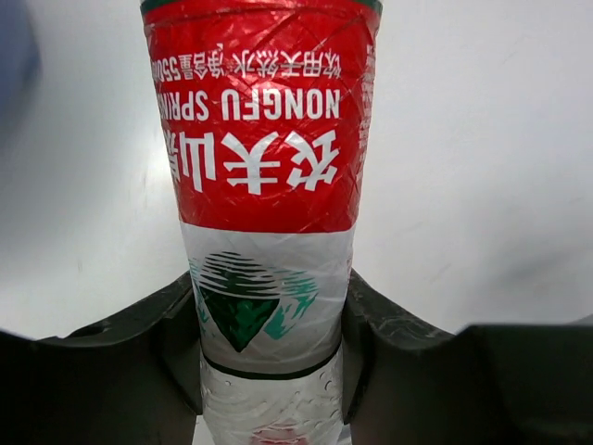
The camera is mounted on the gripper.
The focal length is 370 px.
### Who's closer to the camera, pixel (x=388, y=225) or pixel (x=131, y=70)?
pixel (x=131, y=70)

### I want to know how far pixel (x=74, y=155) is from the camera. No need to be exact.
274 mm

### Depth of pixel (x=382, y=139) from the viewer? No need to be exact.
335 mm

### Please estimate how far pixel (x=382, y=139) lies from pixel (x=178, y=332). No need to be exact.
290 mm

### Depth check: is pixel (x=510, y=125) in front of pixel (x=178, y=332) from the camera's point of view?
no

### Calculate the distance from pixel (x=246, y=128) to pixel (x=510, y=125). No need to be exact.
387 mm

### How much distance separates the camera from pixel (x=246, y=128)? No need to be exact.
74 mm

